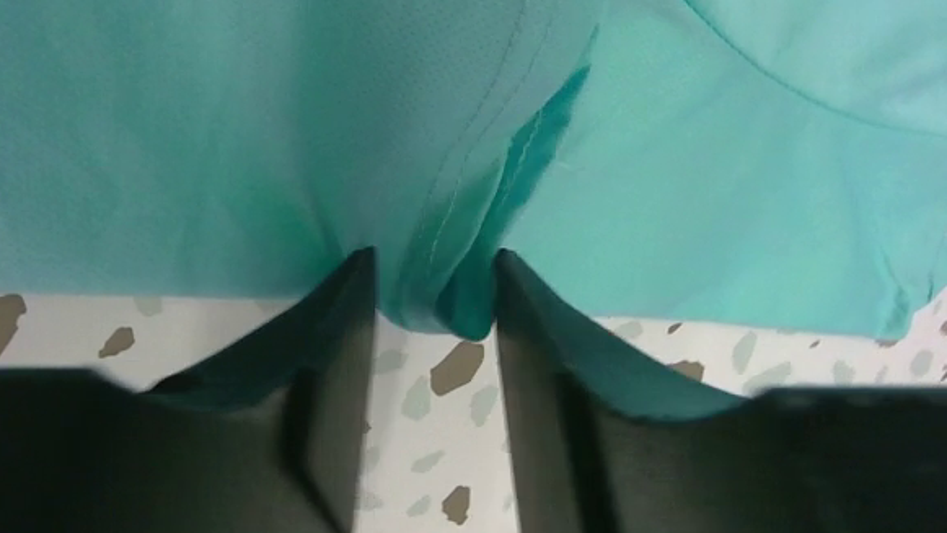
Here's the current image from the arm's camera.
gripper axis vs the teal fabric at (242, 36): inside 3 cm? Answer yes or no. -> no
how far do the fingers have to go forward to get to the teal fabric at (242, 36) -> The teal fabric at (242, 36) is 0.028 m ahead.
